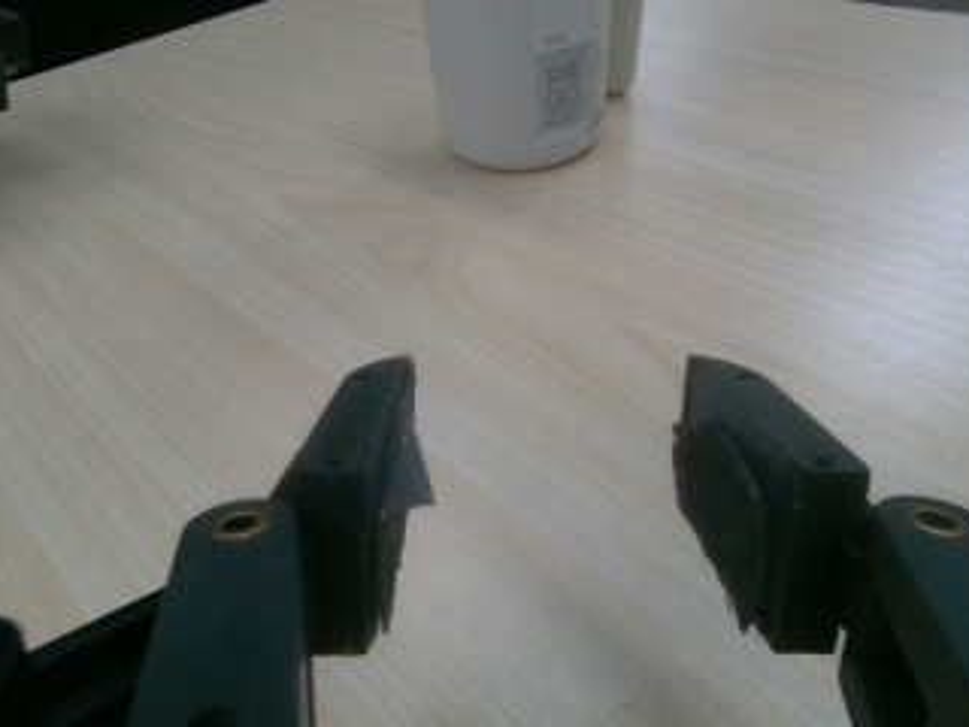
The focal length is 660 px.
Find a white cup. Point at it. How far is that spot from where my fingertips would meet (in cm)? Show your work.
Where the fingertips would meet: at (541, 401), depth: about 11.2 cm
White cup: at (516, 49), depth: about 23.1 cm
Ahead = object depth - fingertip depth = 23.1 - 11.2 = 11.9 cm
Right of the fingertips: about 0.1 cm
Down from the fingertips: about -11.7 cm
Total distance = sqrt(ahead^2 + right^2 + down^2) = sqrt(11.9^2 + 0.1^2 + (-11.7)^2) = 16.7 cm
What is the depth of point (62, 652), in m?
0.058
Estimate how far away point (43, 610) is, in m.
0.144
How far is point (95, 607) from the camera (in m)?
0.144
